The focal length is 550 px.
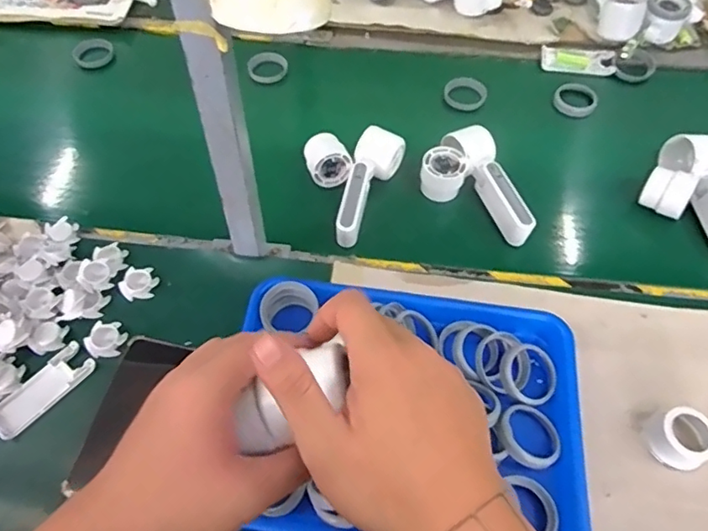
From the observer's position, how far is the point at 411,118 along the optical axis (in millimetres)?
867

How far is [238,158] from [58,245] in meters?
0.290

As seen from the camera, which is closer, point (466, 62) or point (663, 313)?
point (663, 313)

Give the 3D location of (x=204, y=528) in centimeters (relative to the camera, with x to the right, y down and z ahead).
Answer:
(-7.7, 13.5, 27.9)

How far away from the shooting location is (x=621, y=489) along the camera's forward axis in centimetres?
53.1

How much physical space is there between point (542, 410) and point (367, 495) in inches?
13.97

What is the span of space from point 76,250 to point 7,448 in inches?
9.08

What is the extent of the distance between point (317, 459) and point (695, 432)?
0.441 metres

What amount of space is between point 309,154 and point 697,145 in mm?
496

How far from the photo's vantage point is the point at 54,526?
280 millimetres

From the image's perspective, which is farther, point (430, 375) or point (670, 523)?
point (670, 523)

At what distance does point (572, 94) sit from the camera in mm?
857

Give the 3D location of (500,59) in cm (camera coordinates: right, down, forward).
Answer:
(23.1, -32.7, 89.1)

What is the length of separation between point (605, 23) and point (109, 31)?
83.1 centimetres

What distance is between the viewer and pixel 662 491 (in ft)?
1.734

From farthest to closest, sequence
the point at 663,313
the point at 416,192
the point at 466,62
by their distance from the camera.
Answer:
the point at 466,62 > the point at 416,192 > the point at 663,313

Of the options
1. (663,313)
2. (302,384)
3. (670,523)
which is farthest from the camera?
(663,313)

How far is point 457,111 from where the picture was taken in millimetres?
849

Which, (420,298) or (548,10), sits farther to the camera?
(548,10)

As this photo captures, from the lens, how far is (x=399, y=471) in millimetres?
258

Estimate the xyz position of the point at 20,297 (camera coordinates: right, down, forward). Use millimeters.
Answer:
(-379, 36, 608)

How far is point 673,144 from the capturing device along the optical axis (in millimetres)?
757

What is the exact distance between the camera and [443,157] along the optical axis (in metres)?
0.717
